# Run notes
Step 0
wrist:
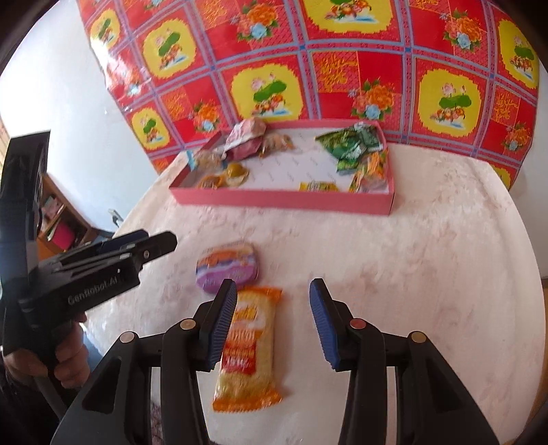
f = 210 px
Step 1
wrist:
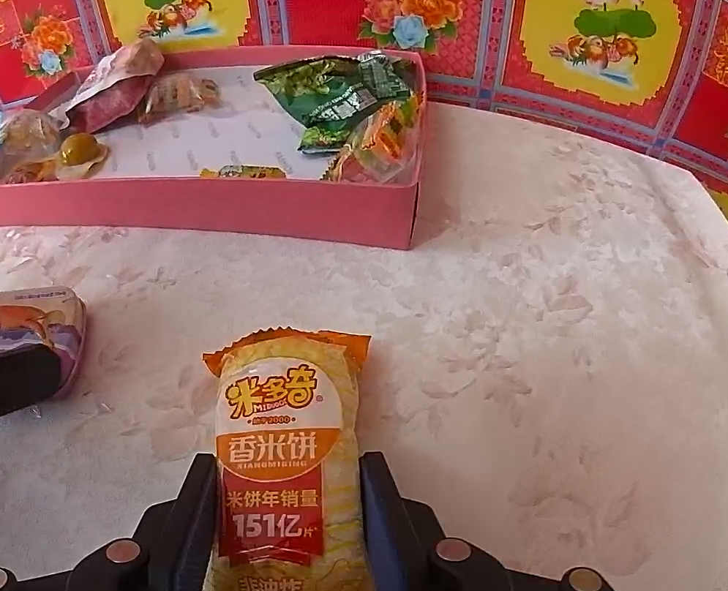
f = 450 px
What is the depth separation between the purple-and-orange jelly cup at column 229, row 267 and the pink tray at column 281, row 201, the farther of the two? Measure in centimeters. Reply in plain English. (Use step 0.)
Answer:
It's 4.2 centimeters farther away.
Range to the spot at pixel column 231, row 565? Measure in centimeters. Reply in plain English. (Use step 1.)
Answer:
Maybe 8.8 centimeters.
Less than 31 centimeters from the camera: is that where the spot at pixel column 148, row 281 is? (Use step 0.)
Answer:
Yes.
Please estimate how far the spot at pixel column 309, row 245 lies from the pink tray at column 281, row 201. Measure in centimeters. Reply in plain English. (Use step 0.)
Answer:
Close to 5.8 centimeters.
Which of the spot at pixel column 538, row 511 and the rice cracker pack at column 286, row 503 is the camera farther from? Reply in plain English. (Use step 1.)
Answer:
The spot at pixel column 538, row 511 is deeper.
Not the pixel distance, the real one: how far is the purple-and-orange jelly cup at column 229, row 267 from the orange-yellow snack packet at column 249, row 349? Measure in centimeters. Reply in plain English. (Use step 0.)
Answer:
Around 7.5 centimeters, point to point.
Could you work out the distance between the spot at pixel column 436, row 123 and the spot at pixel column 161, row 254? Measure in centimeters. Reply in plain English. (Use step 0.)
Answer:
That's roughly 39.0 centimeters.
